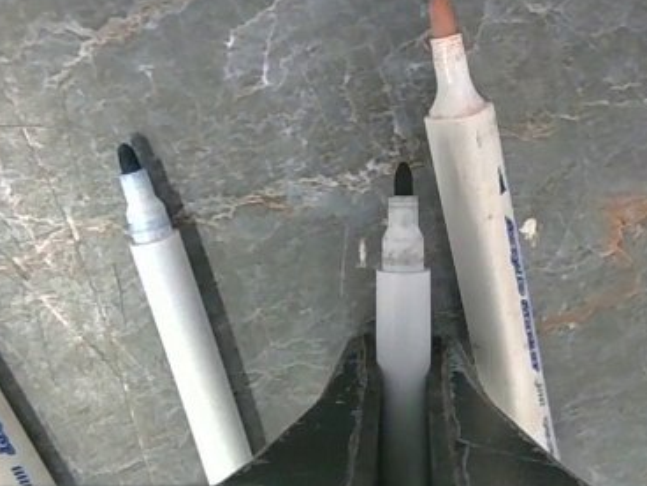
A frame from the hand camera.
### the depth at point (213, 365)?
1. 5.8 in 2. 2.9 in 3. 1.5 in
1

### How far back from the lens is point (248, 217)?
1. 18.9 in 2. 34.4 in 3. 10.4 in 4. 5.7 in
4

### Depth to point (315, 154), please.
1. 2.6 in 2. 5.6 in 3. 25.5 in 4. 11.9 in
2

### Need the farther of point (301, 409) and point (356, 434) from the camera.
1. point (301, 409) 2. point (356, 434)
1

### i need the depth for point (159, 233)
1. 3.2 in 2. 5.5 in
2

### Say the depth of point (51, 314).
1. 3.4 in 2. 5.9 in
2

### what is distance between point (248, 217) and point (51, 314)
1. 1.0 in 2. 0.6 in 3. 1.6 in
3

